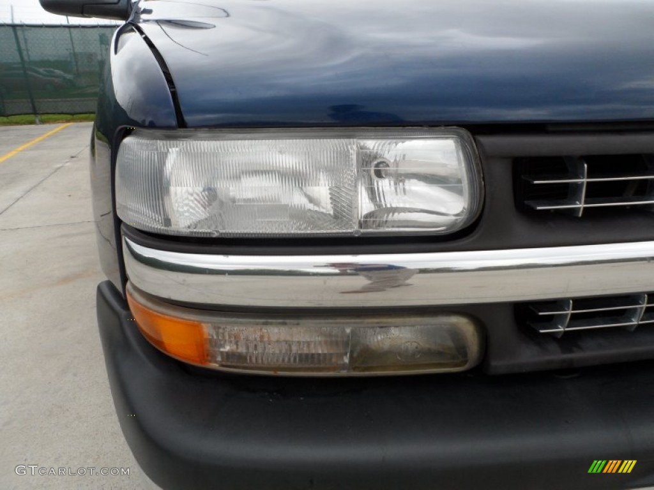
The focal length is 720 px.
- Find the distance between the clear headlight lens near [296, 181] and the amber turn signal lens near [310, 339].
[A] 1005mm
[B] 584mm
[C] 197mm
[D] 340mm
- [C] 197mm
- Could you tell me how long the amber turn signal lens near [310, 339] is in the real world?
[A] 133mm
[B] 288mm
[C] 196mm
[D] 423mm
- [D] 423mm
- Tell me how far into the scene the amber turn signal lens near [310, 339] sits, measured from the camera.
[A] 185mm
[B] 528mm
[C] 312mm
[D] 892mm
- [D] 892mm
